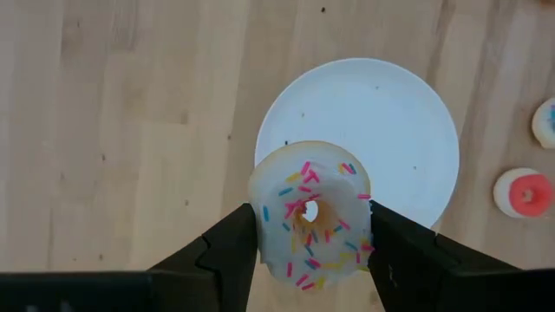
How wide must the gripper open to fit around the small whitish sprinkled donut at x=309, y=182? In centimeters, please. 3.5 cm or so.
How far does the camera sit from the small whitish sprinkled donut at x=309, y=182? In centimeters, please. I'd estimate 8.5 cm.
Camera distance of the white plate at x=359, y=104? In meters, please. That's 0.283 m.
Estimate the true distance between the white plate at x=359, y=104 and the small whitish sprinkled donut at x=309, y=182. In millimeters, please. Around 220 mm.
